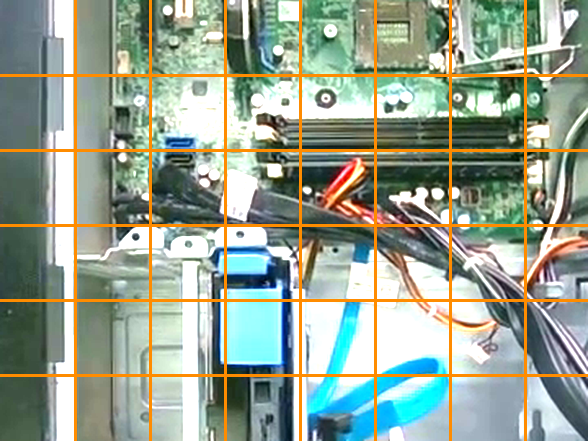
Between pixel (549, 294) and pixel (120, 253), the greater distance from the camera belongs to pixel (549, 294).
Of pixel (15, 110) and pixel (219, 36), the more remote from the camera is pixel (219, 36).
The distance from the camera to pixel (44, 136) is 21 centimeters.
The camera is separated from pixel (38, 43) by 21 centimeters.
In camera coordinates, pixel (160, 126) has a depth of 37 centimeters.
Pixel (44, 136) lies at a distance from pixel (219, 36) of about 19 centimeters.
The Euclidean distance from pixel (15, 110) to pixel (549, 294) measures 27 centimeters.
